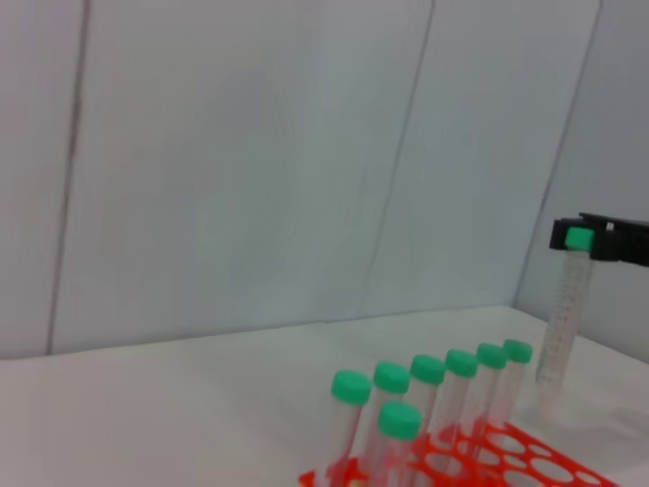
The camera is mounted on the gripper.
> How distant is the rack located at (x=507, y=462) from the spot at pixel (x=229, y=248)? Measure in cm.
About 32.7cm.
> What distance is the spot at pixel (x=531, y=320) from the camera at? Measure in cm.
Roughly 98.9cm.
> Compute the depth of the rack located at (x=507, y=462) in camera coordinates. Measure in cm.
I'd say 42.8cm.
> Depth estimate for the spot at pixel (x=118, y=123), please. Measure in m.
The camera is 0.504m from the spot at pixel (x=118, y=123).
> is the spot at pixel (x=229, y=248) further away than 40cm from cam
yes
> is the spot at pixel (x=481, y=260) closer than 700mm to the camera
no
